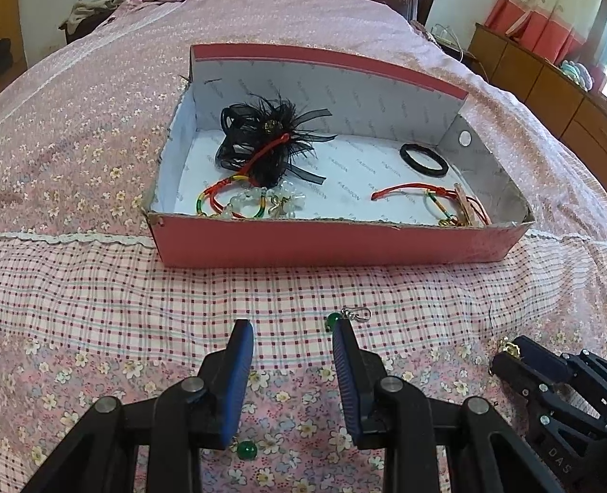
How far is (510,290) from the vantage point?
195mm

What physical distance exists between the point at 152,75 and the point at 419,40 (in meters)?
1.181

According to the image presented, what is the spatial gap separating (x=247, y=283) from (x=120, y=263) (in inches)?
3.22

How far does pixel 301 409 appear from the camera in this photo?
4.96 inches

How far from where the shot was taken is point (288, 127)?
205 millimetres

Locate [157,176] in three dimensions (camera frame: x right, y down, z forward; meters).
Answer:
(-0.079, -0.039, 0.142)

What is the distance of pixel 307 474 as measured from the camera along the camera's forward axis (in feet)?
0.348

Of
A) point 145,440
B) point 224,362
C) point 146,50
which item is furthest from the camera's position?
point 146,50

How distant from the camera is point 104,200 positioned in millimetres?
179

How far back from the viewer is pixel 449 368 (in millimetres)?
149

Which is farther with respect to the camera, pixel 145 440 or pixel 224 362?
pixel 224 362

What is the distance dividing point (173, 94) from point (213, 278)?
0.249 m

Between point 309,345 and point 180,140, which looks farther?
point 180,140

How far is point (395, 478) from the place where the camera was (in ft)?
0.146

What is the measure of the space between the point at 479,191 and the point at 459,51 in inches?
75.60

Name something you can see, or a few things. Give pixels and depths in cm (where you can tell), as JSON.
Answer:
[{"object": "green bead earring", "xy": [333, 320]}, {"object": "black feather clip", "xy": [268, 138], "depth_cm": 19.4}, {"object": "black hair tie", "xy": [424, 158]}, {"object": "pink cardboard box", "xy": [333, 244], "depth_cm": 15.5}]

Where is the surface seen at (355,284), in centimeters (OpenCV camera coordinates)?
(3.1, 2.2, 17.2)

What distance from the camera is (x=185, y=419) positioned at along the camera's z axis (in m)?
0.060
